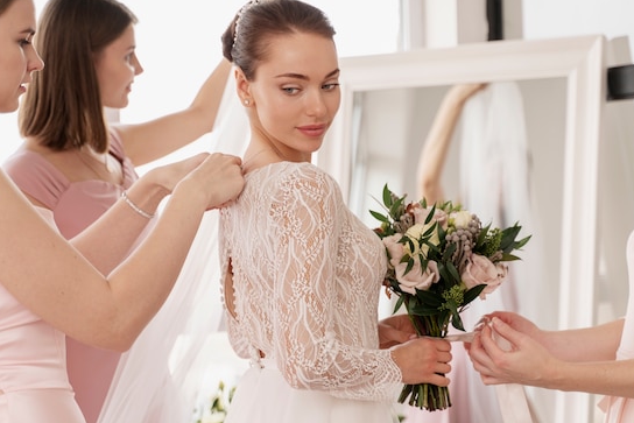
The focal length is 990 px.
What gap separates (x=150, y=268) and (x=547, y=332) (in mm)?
1134

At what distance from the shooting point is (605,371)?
83.9 inches

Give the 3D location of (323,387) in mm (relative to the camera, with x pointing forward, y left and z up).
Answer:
(2011, -13, -357)

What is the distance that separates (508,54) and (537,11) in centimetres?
68

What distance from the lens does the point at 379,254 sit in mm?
2178

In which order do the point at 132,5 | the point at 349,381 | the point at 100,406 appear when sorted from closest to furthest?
the point at 349,381, the point at 100,406, the point at 132,5

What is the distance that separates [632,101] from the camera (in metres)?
3.43

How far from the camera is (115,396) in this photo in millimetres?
2798

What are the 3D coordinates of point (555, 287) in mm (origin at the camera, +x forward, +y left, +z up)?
(3319, -800, -254)

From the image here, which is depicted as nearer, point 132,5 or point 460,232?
point 460,232

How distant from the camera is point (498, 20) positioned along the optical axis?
4.14 metres

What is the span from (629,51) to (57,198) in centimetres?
203

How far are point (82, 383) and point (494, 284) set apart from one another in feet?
4.86

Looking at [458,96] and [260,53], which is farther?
[458,96]

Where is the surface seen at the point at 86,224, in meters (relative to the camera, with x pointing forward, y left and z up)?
(3.09, 0.72, -0.04)

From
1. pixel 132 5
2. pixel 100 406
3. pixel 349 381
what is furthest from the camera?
pixel 132 5

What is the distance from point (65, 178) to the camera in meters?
3.07

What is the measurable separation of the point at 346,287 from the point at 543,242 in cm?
140

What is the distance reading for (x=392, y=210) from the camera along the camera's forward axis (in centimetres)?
226

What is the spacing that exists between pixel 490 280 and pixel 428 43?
2330 millimetres

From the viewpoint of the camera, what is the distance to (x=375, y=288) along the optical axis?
221 centimetres

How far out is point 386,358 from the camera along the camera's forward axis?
6.85 feet
